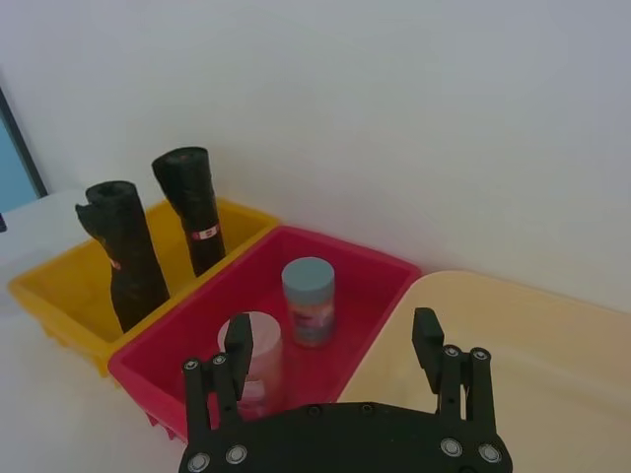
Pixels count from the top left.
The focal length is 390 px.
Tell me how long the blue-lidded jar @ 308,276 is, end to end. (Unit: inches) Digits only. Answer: 3.5
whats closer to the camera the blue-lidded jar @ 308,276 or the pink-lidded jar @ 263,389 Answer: pink-lidded jar
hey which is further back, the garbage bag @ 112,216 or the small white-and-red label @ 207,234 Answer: small white-and-red label
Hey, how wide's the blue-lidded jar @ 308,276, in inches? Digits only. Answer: 1.7
